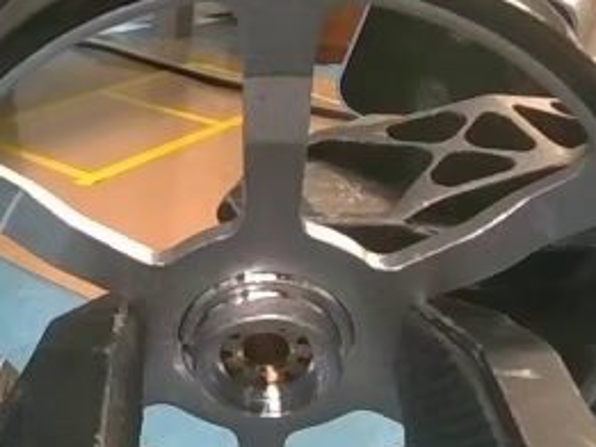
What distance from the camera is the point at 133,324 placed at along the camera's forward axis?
8.4 cm

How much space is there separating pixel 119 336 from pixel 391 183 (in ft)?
0.148

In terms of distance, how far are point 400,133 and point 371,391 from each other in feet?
0.117

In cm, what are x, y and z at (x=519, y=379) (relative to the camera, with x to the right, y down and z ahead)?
(1.8, 1.3, 7.5)

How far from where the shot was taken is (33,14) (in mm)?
81

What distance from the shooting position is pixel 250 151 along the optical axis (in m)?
0.089

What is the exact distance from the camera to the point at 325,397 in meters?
0.102

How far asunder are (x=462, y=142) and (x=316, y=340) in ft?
0.111

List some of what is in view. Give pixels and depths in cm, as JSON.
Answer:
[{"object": "spoked rotor", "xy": [266, 224], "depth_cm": 9.2}]

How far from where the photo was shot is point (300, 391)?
0.101 m

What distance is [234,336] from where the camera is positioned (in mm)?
97

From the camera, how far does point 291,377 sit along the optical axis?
0.329 feet

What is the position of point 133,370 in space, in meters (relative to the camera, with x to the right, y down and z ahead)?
(-0.015, 0.013, 0.079)

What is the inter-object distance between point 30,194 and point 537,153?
0.057 metres

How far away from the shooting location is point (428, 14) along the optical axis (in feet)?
0.272
